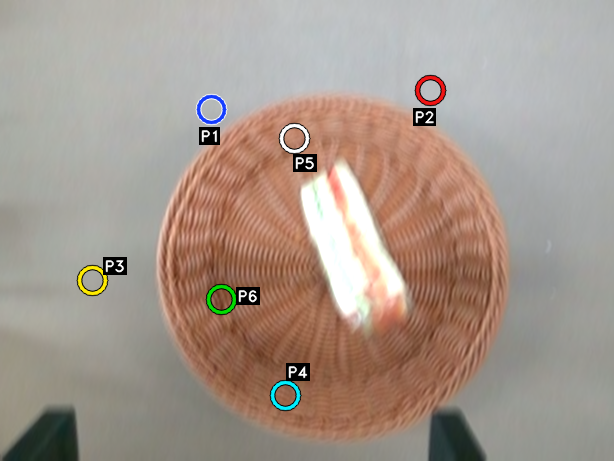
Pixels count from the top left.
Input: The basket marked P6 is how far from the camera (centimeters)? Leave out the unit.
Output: 55.5
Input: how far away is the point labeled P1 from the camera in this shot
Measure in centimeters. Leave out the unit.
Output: 54.8
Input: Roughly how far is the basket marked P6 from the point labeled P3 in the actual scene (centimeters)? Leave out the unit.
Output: 13.3
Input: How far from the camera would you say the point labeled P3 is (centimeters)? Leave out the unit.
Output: 57.9
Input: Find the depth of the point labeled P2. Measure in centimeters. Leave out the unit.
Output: 52.9
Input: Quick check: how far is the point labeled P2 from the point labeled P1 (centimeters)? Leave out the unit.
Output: 19.8
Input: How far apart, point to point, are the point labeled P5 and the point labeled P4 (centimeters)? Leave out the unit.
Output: 22.9
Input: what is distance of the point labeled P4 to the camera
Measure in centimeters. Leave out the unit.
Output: 54.2
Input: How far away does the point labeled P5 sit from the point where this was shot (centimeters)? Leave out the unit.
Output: 51.6
